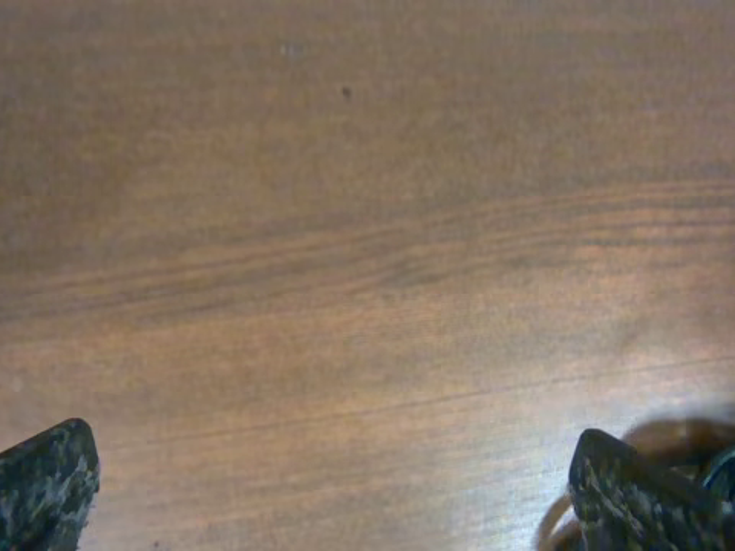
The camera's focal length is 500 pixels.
Question: distance from camera to the surface at (627, 343)?
A. 193 mm B. 284 mm C. 131 mm D. 419 mm
Answer: B. 284 mm

Question: Compute the depth of the surface at (274, 504) in camera coordinates.
A. 241 mm B. 139 mm
Answer: A. 241 mm

Question: How much distance lies between the surface at (274, 504) and the surface at (627, 343), point to point?
A. 209 mm B. 110 mm C. 57 mm
Answer: A. 209 mm

Question: Guess how far the surface at (342, 286) is from the lens.
A. 262 mm B. 1057 mm C. 527 mm D. 131 mm
Answer: A. 262 mm

Question: Quick sanity check: the surface at (34, 78) more than 120 mm out from the camera?
A. Yes B. No
Answer: A. Yes

